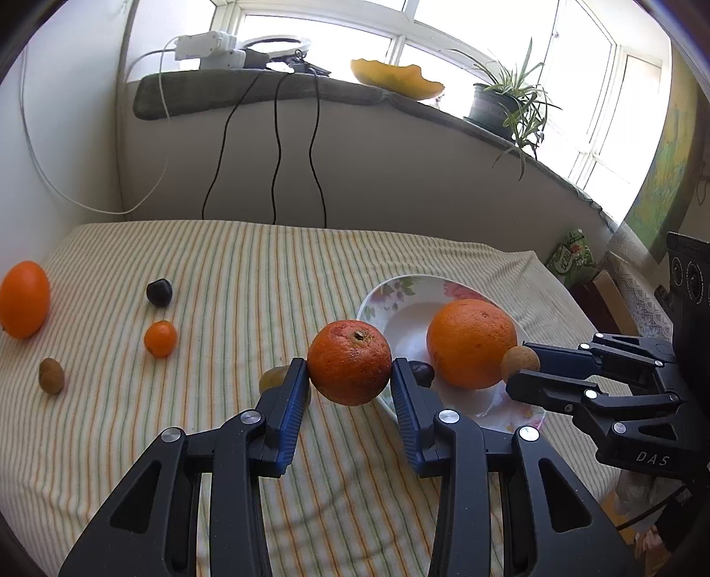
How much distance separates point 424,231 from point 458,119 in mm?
255

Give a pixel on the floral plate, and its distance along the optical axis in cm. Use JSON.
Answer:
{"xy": [400, 289], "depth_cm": 24.0}

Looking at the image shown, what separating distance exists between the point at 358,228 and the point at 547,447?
0.518 meters

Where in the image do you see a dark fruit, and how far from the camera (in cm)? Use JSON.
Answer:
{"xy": [422, 371], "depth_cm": 17.9}

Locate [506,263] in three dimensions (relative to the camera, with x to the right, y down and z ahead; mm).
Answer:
(254, -51, 391)

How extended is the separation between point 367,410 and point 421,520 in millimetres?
86

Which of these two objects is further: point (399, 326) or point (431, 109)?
point (431, 109)

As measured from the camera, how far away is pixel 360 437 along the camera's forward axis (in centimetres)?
15.9

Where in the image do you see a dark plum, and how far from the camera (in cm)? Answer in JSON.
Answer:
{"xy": [159, 291], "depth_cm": 18.7}

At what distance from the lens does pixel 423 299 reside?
248 millimetres

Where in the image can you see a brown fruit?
(51, 375)

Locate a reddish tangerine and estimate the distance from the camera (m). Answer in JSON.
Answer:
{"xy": [349, 362], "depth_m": 0.098}

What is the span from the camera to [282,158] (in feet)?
1.283

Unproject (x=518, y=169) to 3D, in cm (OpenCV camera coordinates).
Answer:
(39.0, -29.1, 49.7)

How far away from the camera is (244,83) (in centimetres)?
29.8

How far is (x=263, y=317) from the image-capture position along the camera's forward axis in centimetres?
21.7

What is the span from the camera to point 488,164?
1.574 feet

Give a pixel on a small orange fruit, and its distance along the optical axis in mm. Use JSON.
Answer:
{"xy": [161, 339], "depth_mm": 158}

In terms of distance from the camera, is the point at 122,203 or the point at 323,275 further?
the point at 122,203

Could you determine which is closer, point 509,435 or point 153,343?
point 509,435

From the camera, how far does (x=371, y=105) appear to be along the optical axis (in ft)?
1.203

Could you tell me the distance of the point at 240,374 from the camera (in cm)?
17.4
